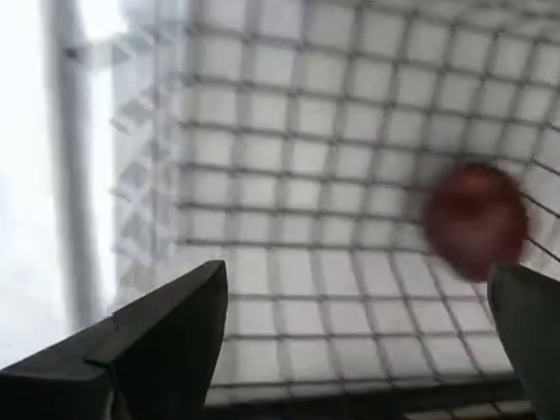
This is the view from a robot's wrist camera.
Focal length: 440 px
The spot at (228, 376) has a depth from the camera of 13.7 inches.
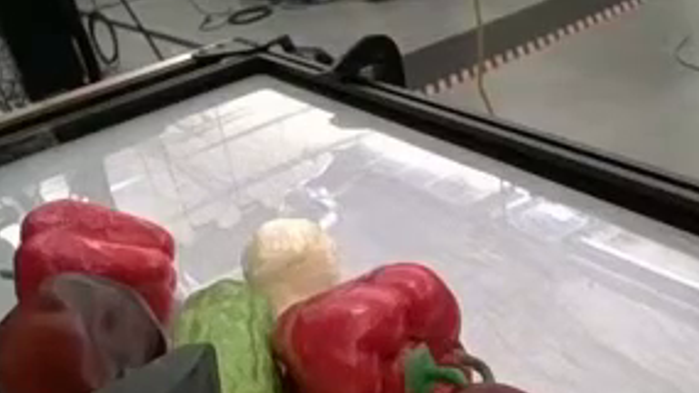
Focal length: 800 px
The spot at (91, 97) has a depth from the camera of 31.5 inches.
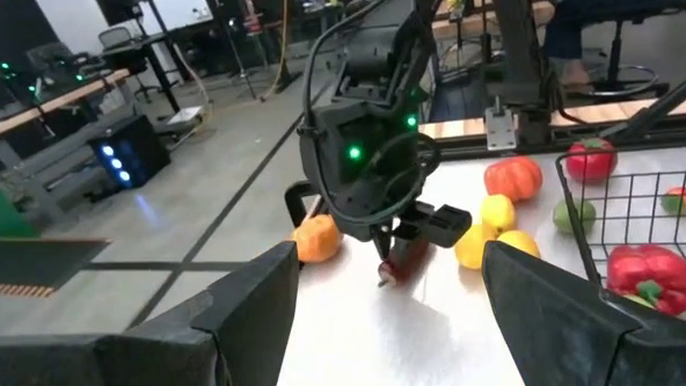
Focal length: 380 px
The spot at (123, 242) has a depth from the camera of 102.0 inches.
